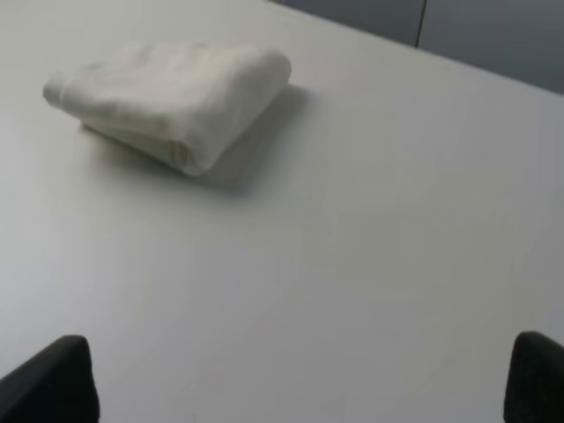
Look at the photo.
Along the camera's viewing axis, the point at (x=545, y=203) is 486 mm out.
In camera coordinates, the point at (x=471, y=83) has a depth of 595 mm.
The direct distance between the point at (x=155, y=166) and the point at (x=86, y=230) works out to 89 mm.
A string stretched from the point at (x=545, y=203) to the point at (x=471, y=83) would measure 174 mm.
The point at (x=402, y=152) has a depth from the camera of 524 mm.
